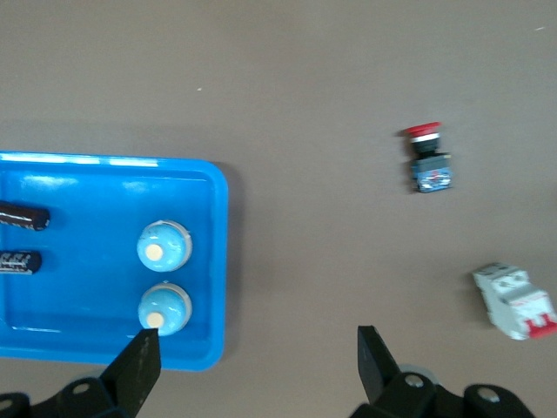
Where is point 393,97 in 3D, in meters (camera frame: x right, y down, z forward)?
(0.136, -0.136, 0.403)

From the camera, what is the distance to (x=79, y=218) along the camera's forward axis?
43.4 centimetres

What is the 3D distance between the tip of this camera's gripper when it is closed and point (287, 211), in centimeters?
26.7

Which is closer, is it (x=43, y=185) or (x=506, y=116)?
(x=506, y=116)

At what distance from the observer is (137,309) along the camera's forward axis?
44.3 centimetres

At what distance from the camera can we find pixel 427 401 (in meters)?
0.10

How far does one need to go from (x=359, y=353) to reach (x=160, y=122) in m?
0.37

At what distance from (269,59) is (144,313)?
1.124 ft

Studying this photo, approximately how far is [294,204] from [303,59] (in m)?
0.17

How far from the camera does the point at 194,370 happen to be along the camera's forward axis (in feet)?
1.39

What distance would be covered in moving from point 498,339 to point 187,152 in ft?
1.51

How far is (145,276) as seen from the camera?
17.25 inches

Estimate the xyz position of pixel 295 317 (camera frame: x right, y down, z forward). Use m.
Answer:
(0.019, 0.139, 0.437)

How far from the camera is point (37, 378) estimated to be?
46.7 centimetres

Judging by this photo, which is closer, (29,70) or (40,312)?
(29,70)

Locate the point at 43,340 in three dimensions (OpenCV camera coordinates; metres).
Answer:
(-0.316, 0.174, 0.444)

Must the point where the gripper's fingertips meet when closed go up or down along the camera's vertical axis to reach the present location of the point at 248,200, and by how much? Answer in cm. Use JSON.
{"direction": "up", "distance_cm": 7.2}

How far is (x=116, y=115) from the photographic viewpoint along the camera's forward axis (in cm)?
42.1

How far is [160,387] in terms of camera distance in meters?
0.46

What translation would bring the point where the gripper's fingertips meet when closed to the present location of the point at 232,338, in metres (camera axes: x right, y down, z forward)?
(-0.052, 0.109, 0.280)

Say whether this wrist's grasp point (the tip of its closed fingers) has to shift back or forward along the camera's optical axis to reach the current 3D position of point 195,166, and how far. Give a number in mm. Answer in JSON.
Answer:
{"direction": "forward", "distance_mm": 225}

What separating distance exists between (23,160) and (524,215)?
60.7 centimetres

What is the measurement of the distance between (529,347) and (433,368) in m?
0.12

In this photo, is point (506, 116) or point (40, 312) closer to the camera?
point (506, 116)

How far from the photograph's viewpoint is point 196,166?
38.8 cm
